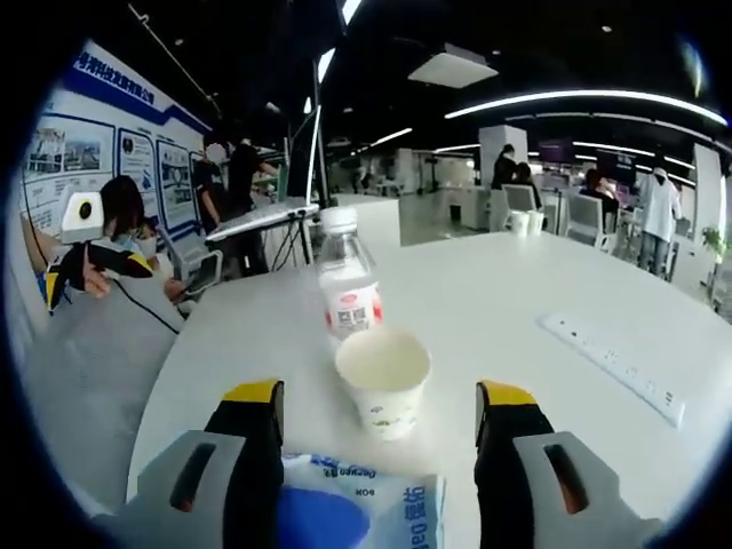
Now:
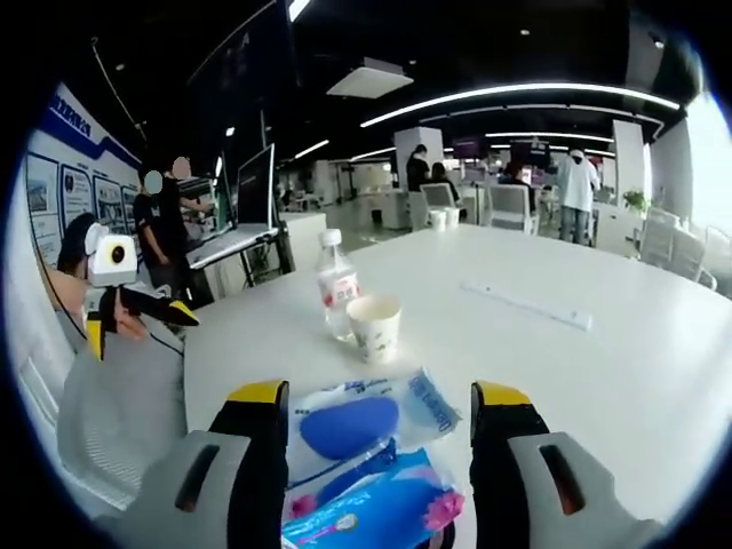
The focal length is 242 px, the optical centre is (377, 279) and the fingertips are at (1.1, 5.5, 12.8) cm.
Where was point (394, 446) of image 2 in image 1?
out of view
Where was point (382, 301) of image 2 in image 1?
[395, 355]
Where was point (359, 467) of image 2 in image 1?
out of view
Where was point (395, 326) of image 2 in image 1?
[413, 398]
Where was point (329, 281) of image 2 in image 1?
[329, 293]
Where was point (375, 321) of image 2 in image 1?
[375, 392]
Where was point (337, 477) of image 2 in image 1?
out of view
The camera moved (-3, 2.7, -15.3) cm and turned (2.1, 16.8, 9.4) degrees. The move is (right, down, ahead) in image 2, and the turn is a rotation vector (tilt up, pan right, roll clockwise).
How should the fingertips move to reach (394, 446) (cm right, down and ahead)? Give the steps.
Same point in image 1: out of view, so can't triangulate
Depth by eye ≈ 17.7 cm
Right of the camera ≈ 1.5 cm
Down from the camera ≈ 14.9 cm
Offset = (right, down, depth) - fingertips = (1.5, 14.9, 17.7) - (1.1, 5.5, 12.8) = (0.4, 9.4, 4.9) cm
Would closing now pinch that exact spot? no
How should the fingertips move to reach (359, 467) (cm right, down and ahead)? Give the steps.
Same point in image 1: out of view, so can't triangulate
Depth by eye ≈ 16.7 cm
Right of the camera ≈ -1.6 cm
Down from the camera ≈ 16.8 cm
Offset = (right, down, depth) - fingertips = (-1.6, 16.8, 16.7) - (1.1, 5.5, 12.8) = (-2.7, 11.3, 3.9) cm
Would closing now pinch that exact spot? no
